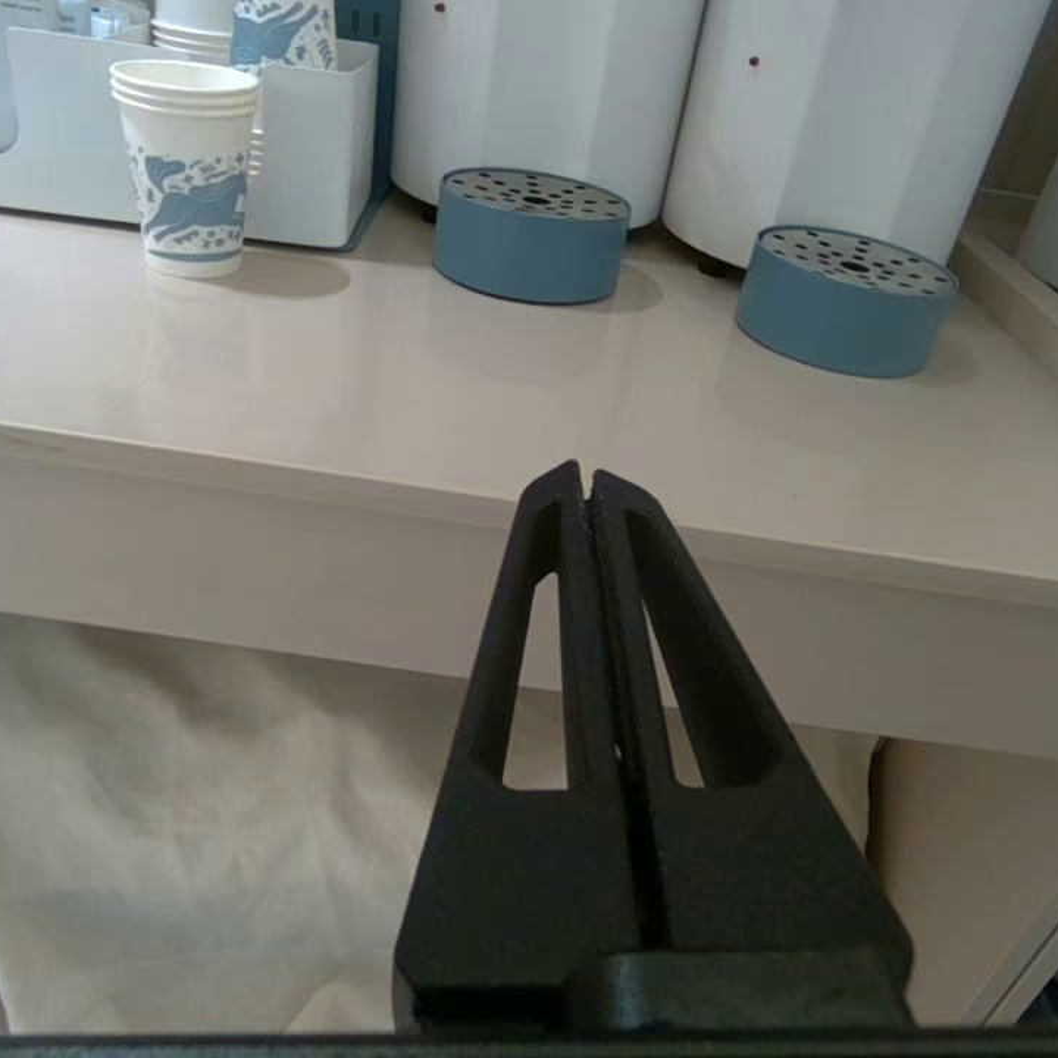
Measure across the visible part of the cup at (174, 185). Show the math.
Physical size ≈ 10.9 cm
Opposite edges: (166, 273), (187, 62)
Size in pixels = √((187 − 166)² + (273 − 62)²) = 212 px
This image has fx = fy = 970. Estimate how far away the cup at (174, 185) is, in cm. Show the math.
Depth = focal length × physical size / size in pixels = 970 × 10.9 / 212 = 49.9 cm
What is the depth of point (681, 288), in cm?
62.8
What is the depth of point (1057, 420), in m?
0.523
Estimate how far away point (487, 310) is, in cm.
54.6
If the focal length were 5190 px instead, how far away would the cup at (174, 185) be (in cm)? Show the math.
Depth = focal length × physical size / size in pixels = 5190 × 10.9 / 212 = 266.8 cm
